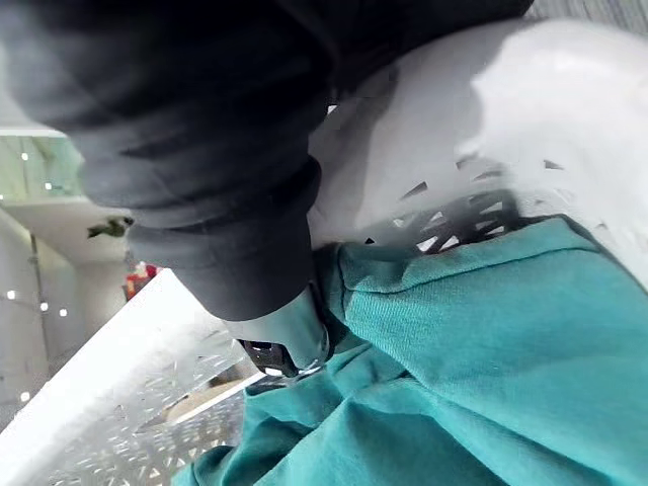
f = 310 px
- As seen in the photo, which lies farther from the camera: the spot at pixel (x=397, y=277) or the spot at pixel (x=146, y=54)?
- the spot at pixel (x=397, y=277)
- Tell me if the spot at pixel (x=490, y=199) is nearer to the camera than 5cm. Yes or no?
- no
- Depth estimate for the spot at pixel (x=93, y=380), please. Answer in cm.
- 8.9cm
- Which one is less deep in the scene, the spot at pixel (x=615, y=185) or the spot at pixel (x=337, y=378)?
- the spot at pixel (x=615, y=185)
